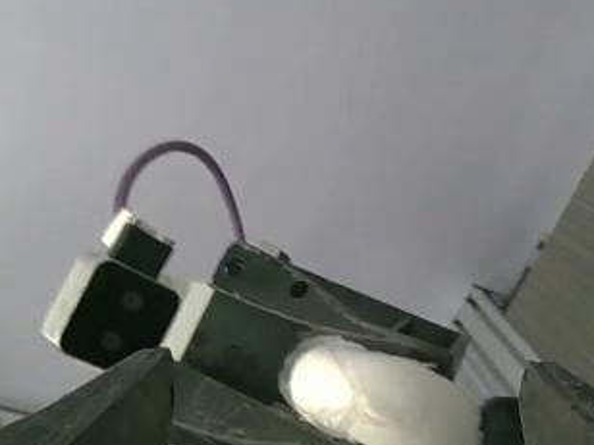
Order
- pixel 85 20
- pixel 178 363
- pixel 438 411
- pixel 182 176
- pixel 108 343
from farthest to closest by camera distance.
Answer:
pixel 182 176 → pixel 85 20 → pixel 108 343 → pixel 178 363 → pixel 438 411

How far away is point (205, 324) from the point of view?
0.297m

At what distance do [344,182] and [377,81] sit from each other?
10.1 cm

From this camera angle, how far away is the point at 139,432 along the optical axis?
0.127 m

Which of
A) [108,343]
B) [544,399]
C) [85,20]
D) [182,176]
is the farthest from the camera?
[182,176]

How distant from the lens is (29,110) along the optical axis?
0.681 m

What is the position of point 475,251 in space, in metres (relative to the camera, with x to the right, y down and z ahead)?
(0.192, 0.031, 0.798)

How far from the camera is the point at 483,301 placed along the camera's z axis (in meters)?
0.785

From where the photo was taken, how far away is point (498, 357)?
72.0 centimetres

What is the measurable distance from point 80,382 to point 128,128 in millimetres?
269

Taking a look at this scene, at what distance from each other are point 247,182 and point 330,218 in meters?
0.091

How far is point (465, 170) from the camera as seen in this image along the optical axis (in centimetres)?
76.4

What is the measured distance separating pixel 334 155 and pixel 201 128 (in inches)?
5.04

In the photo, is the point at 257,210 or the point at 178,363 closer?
the point at 178,363

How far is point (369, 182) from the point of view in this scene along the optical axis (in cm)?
75.3

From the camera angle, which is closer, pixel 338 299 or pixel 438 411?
pixel 438 411

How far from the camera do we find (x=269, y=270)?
28.1 cm

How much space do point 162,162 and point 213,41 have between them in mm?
119

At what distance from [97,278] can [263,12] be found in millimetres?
438

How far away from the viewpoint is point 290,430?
0.776 ft

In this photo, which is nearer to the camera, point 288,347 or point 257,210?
point 288,347

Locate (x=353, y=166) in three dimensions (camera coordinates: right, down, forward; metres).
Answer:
(0.057, -0.054, 0.745)

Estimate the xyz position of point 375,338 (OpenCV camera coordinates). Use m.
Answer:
(0.024, 0.036, 0.230)
